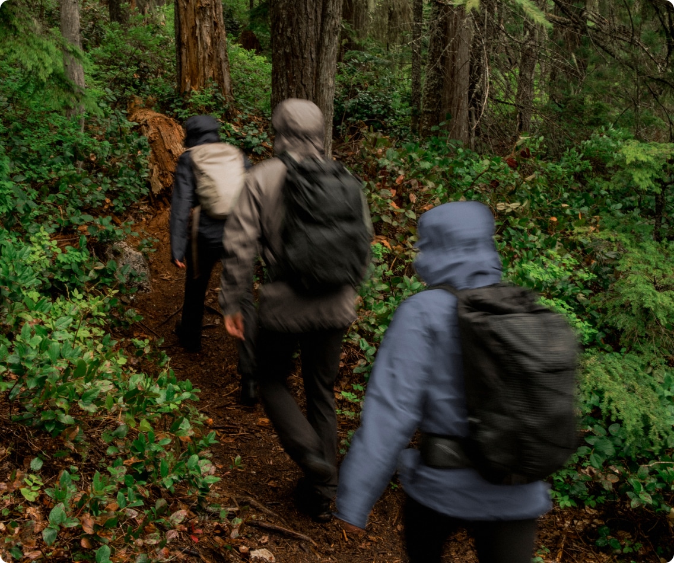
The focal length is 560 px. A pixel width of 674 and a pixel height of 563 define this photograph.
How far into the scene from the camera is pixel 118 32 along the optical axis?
39.7 ft

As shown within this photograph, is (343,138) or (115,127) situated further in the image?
(343,138)

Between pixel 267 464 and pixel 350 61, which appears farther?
pixel 350 61

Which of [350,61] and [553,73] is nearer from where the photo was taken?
[553,73]

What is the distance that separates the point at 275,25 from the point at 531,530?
20.1 ft

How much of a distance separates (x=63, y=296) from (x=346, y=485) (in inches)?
137

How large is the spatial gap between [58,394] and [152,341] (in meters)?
2.30

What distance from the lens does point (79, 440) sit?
3.22 metres

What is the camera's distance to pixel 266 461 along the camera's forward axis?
426 cm

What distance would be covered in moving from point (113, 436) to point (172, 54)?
10.2 metres

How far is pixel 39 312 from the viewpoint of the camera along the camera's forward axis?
3.82 metres

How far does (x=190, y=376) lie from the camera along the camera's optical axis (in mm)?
5145

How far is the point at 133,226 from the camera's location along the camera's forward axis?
6949 mm

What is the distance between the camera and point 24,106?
22.6 ft

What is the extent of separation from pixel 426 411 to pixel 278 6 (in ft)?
19.1

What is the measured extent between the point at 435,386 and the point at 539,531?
10.2 feet

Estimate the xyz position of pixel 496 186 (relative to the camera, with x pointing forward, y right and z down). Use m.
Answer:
(7.86, 2.24, -1.34)

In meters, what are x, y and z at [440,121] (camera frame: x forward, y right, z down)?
(9.45, 1.75, -2.72)

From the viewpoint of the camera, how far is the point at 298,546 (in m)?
3.50

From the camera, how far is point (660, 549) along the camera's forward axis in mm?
4070

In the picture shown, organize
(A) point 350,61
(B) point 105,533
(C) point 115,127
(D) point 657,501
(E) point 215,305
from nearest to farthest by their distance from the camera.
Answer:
(B) point 105,533, (D) point 657,501, (E) point 215,305, (C) point 115,127, (A) point 350,61

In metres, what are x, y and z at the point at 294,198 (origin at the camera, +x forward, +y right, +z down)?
(2.90, -0.22, -0.43)

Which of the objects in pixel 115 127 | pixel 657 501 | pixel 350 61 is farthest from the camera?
pixel 350 61
